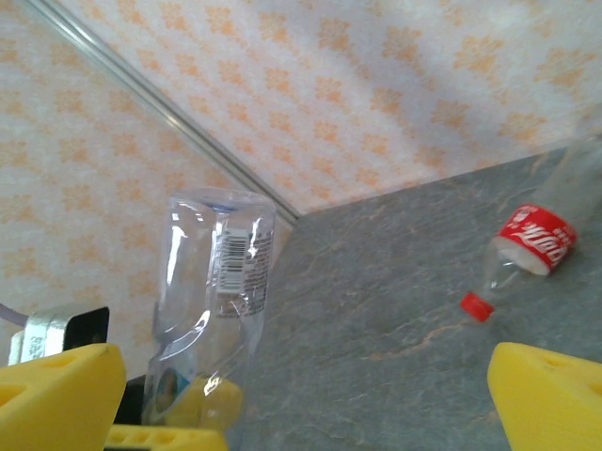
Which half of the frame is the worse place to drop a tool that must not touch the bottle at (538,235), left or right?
right

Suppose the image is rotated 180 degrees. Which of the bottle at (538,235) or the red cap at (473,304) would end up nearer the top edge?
the red cap

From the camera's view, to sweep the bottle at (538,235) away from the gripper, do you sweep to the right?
yes

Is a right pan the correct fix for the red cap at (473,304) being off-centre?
yes

